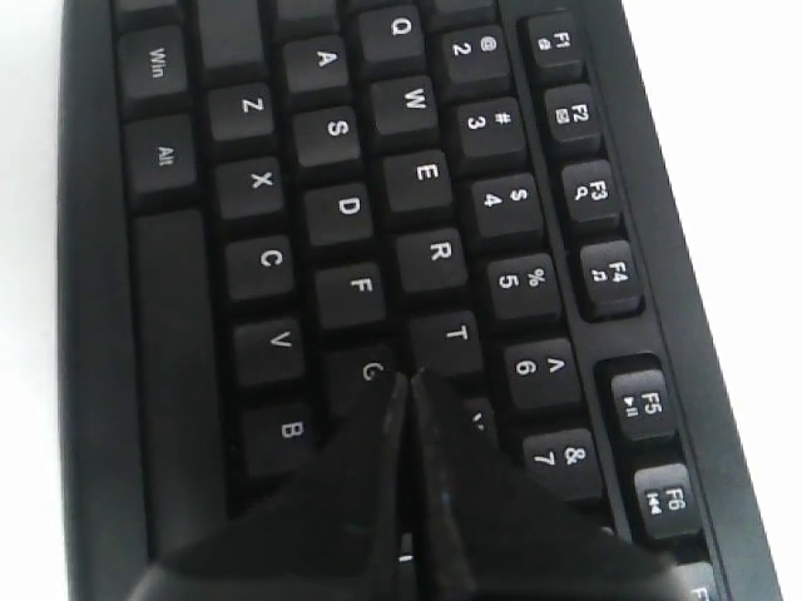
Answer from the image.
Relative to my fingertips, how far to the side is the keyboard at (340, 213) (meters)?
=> 0.015 to the left
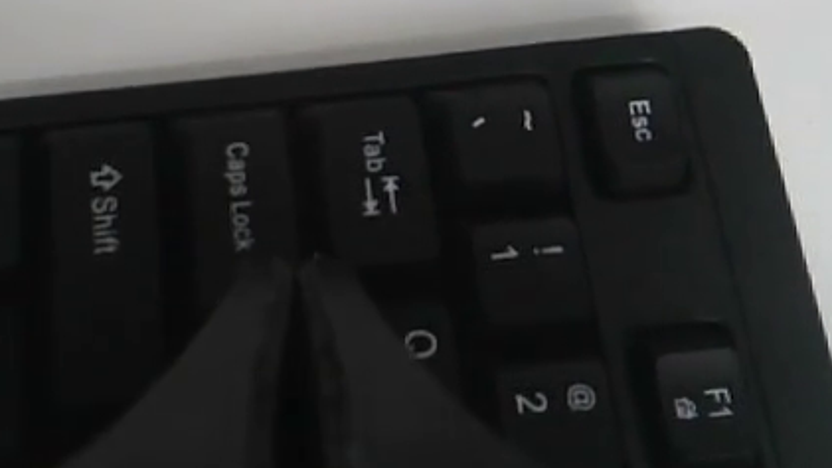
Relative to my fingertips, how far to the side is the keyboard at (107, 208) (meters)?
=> 0.025 to the left
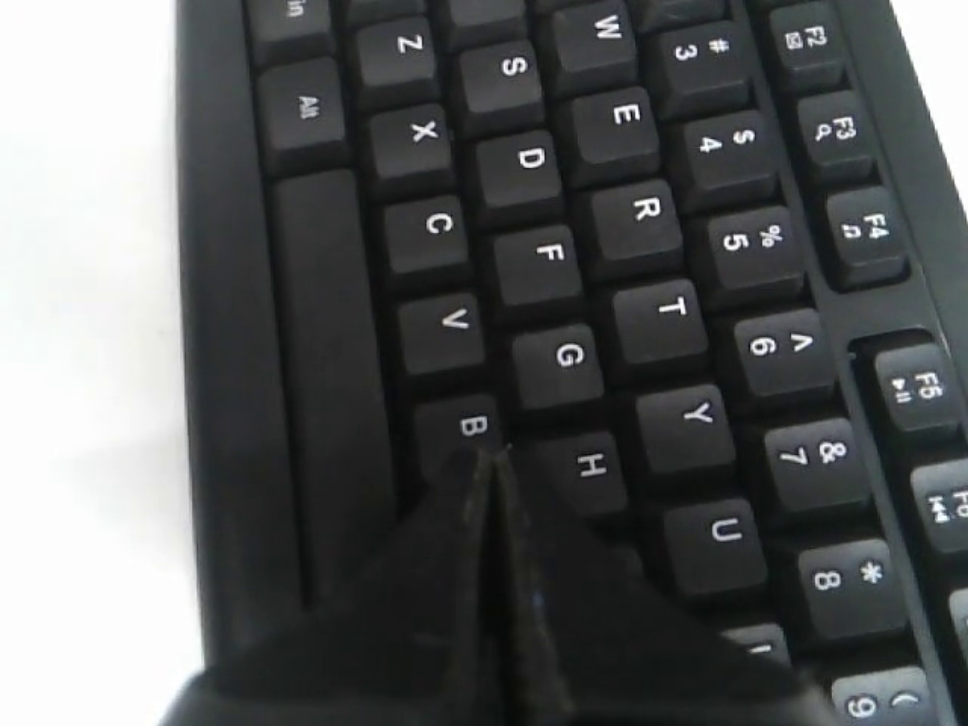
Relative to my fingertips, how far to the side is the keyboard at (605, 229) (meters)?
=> 0.021 to the right
